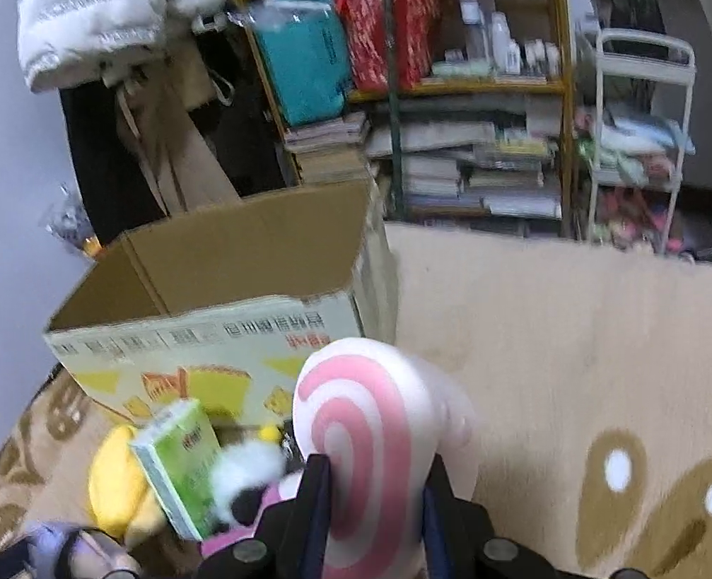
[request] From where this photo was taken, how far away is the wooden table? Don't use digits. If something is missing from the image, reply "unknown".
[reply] unknown
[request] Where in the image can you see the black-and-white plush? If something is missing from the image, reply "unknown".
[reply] (x=245, y=481)
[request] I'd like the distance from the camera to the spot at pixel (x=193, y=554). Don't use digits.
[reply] Twenty-four centimetres.
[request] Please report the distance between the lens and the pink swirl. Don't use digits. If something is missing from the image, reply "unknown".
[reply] Eleven centimetres.
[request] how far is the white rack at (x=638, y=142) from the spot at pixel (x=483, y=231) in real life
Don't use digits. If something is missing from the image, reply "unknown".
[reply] Forty-eight centimetres.
